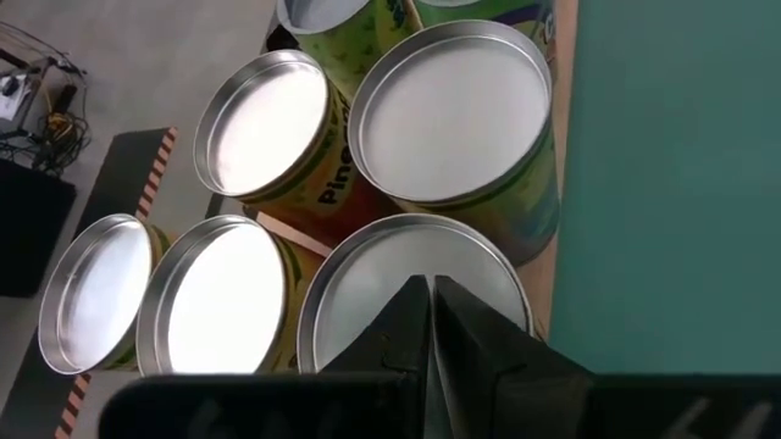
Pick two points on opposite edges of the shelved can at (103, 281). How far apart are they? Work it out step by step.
True size ≈ 6.3 cm
Edges: (79, 372), (121, 215)
Size in the image = √((121 − 79)² + (372 − 215)²) = 163 px
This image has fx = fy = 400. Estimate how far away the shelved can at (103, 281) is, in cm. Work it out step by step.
Distance = focal length × true size ÷ size in the image = 400 × 6.3 ÷ 163 = 15.5 cm
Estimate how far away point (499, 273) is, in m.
0.101
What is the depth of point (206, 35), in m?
2.016
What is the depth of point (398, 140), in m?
0.123
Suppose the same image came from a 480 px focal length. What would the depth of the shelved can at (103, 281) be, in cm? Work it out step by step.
Distance = focal length × true size ÷ size in the image = 480 × 6.3 ÷ 163 = 18.6 cm
